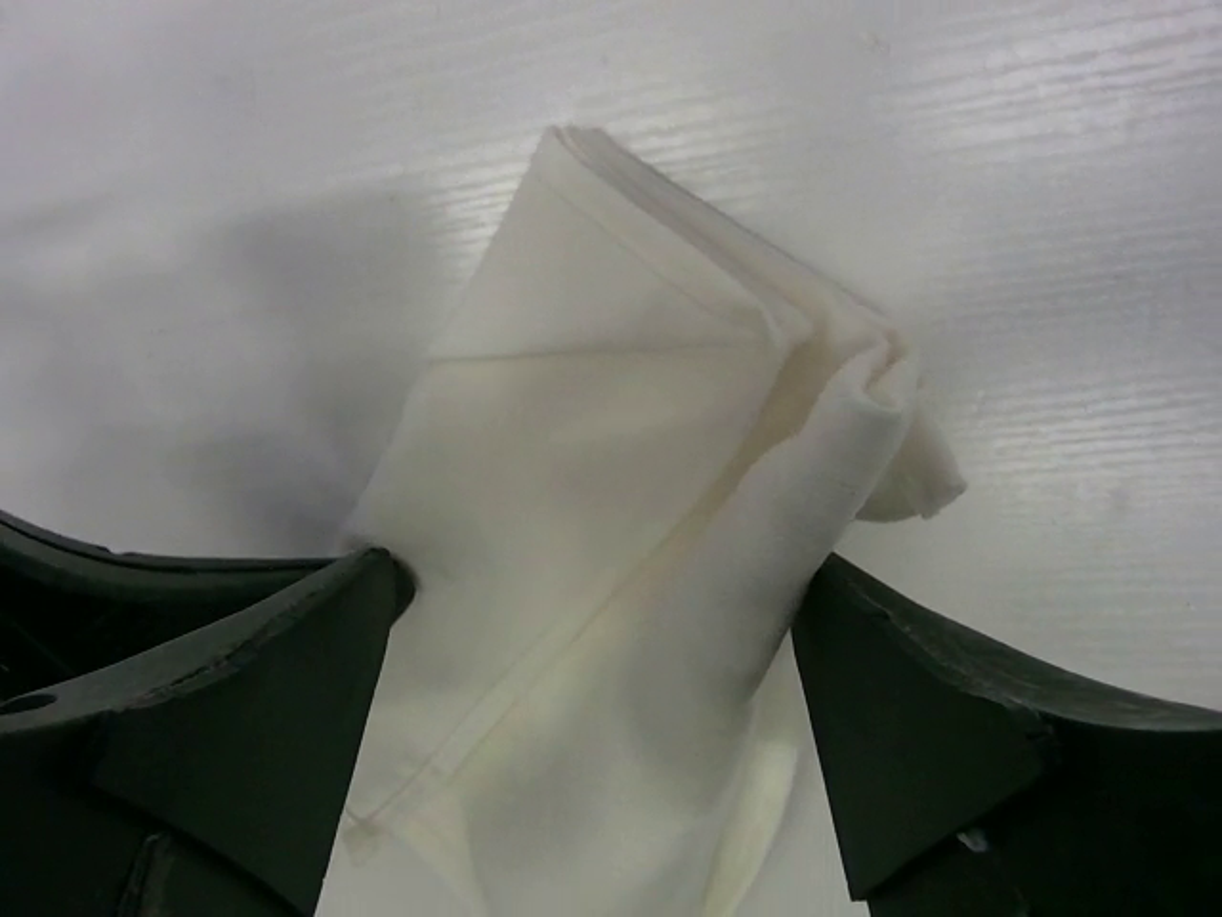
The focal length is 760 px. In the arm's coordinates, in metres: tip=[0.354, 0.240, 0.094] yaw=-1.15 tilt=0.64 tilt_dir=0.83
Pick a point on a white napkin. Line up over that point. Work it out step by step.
White napkin: pixel (655, 415)
Spot straight below the gripper: (656, 478)
Offset right in the picture ≈ 0.000 m
Offset up in the picture ≈ 0.017 m
Picture right, in the arm's axes = (cos(yaw), sin(yaw)) = (cos(-1.15), sin(-1.15)) = (0.408, -0.913)
Picture up, in the arm's axes = (-sin(yaw), cos(yaw)) = (0.913, 0.408)
Move = offset right · picture right + offset up · picture up = 0.000 · (0.408, -0.913) + 0.017 · (0.913, 0.408) = (0.016, 0.007) m
New position = tip + move = (0.354, 0.240) + (0.016, 0.007) = (0.370, 0.247) m
Length of the move = √(0.016² + 0.007²) = 0.017 m
Lined up before moving (within 0.02 m)? 0.017 < 0.02, so yes
